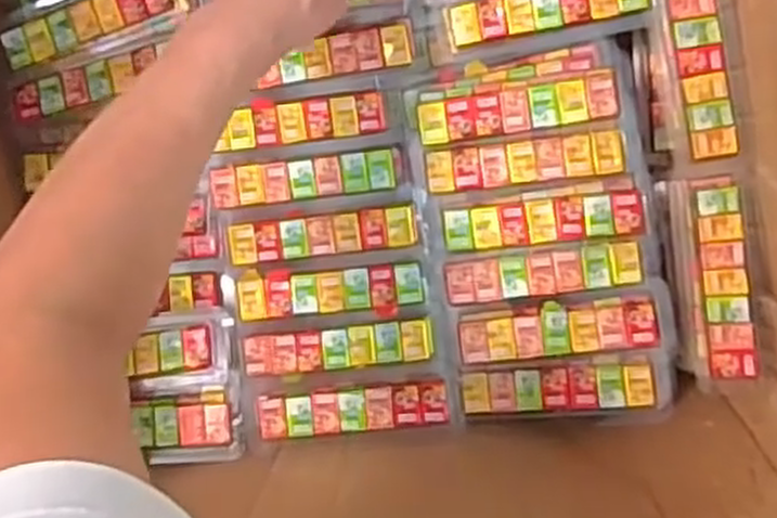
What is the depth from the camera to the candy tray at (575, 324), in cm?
54.9
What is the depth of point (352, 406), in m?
0.548
